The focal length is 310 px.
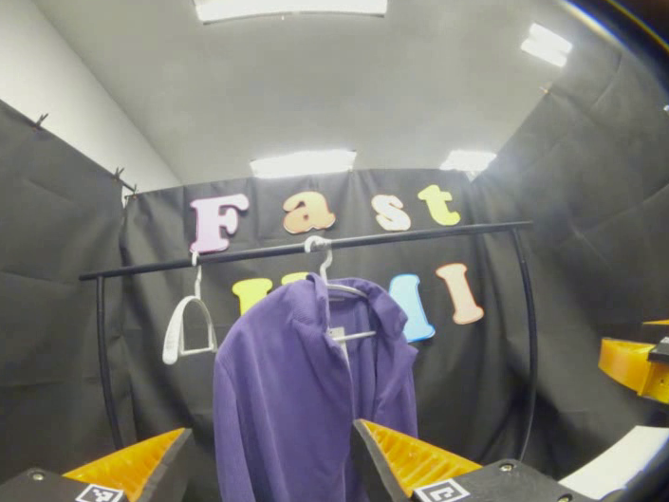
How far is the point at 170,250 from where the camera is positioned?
128.3cm

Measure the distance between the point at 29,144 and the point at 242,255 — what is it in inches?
47.49

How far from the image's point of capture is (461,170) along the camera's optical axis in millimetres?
1485

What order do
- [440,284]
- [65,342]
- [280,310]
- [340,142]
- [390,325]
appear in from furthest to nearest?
[340,142]
[440,284]
[65,342]
[390,325]
[280,310]

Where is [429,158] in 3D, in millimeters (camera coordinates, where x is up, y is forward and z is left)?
(1223, 3339, -1167)

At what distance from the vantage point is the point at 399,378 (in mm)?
518

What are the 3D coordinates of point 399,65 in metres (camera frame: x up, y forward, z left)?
(1.726, 2.029, -0.651)

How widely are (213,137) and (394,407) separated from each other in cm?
319.4

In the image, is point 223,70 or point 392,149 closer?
point 223,70

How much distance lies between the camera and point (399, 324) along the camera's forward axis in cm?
54.4

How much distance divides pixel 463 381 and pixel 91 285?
5.337 feet

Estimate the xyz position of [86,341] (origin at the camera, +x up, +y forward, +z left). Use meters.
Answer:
(-0.383, 0.816, 0.920)

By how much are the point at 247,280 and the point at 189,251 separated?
0.329m

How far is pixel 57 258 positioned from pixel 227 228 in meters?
0.809

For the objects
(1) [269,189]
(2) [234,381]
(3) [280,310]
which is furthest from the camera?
(1) [269,189]

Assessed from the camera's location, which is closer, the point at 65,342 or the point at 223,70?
the point at 65,342

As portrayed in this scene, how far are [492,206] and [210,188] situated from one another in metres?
1.441

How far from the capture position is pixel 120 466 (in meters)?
0.066

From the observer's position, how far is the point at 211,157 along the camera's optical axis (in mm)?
3137

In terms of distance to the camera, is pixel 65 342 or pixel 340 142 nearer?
pixel 65 342

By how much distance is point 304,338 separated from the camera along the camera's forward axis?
0.420 m

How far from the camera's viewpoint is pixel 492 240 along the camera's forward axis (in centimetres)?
119.8

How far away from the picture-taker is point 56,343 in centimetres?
65.9
